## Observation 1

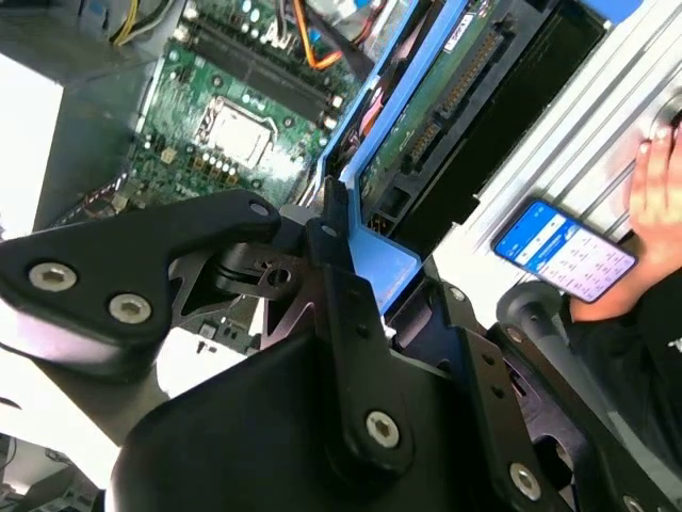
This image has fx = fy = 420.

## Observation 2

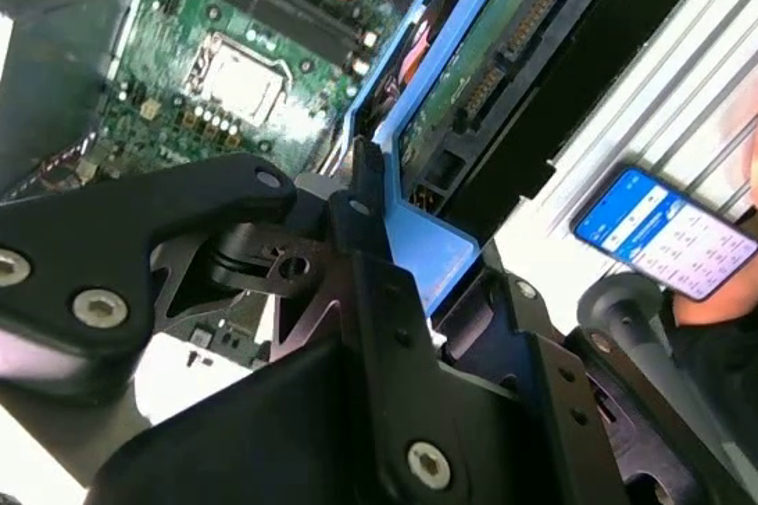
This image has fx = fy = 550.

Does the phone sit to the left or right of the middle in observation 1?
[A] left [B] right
B
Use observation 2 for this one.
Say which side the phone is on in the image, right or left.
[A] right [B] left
A
